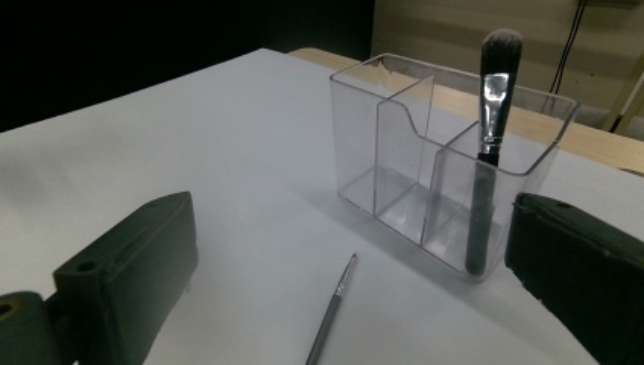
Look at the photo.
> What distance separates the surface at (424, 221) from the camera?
About 209 mm.
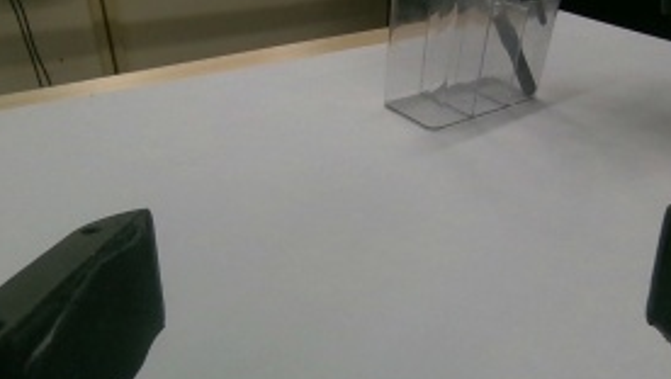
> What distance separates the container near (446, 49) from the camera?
About 352 mm.
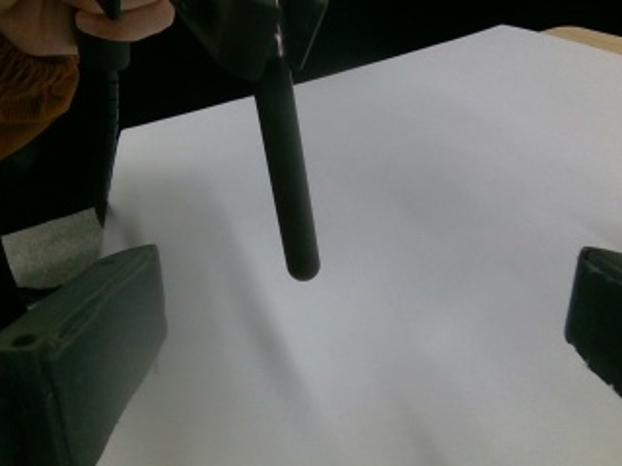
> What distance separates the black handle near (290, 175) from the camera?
About 133 mm.
